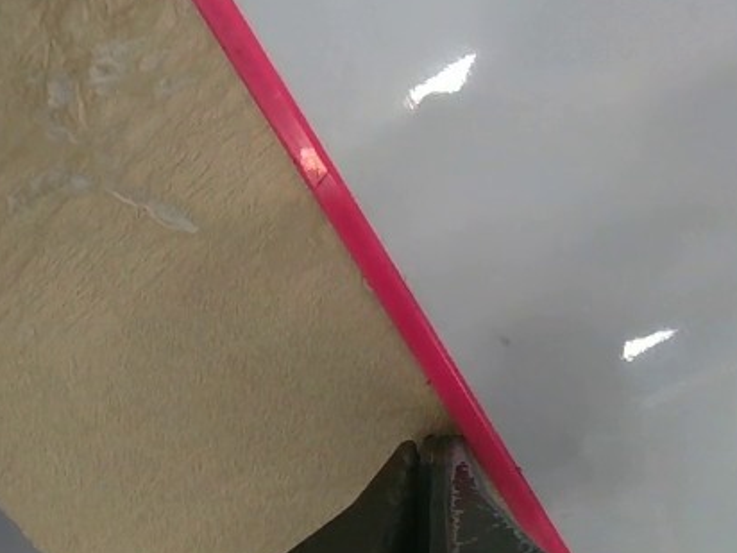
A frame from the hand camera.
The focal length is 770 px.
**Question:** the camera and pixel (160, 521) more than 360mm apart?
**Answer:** nope

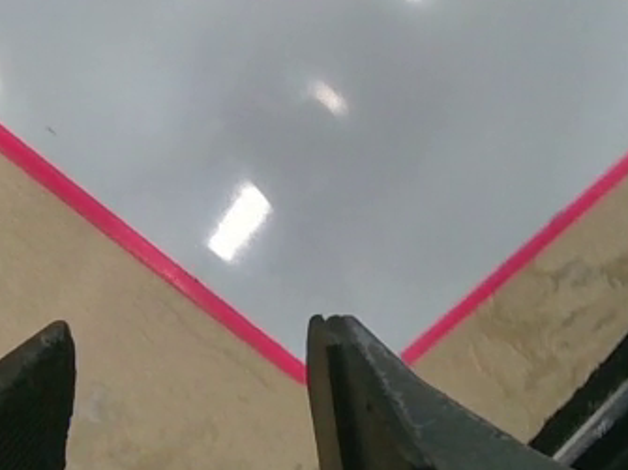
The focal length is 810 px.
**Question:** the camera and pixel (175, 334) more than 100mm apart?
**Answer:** yep

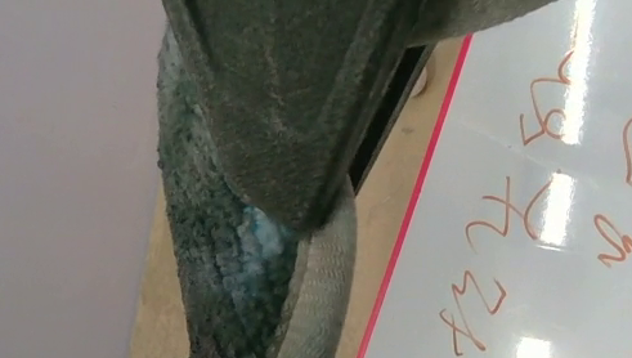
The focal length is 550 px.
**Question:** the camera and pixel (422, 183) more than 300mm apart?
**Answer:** yep

